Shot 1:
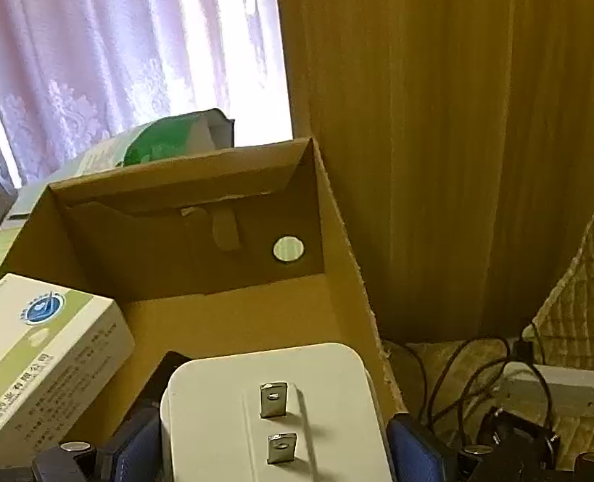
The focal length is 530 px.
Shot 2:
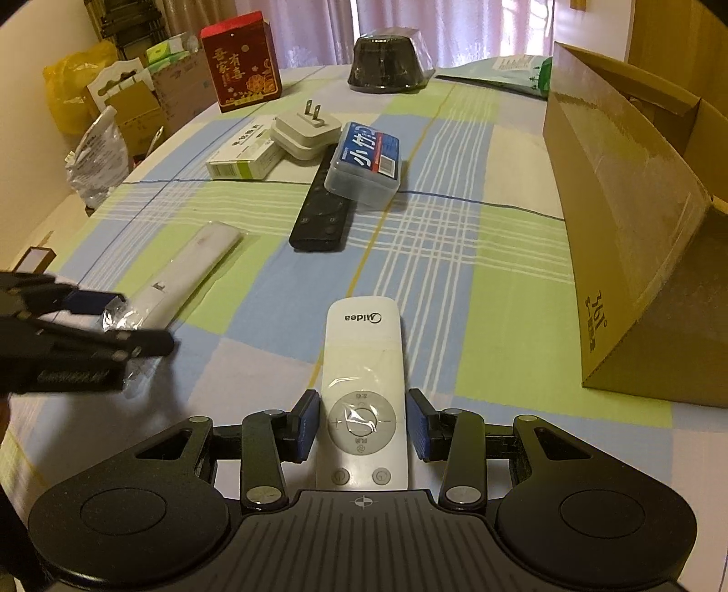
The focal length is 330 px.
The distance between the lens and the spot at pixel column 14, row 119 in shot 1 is 143.4 cm.
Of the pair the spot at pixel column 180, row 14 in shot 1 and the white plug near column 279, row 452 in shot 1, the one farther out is the spot at pixel column 180, row 14 in shot 1.
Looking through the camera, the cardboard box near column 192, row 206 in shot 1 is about 41.0 cm away.
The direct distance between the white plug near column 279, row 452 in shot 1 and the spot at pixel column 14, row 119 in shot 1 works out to 161.7 cm.
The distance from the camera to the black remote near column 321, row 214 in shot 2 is 25.0 cm.
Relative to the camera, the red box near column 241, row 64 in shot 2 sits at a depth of 40.6 cm.
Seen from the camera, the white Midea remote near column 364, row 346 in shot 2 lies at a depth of 15.9 cm.
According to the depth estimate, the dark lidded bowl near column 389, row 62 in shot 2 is 40.4 cm from the camera.
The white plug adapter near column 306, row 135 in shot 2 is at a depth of 29.7 cm.
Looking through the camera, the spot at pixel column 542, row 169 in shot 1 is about 76.4 cm away.
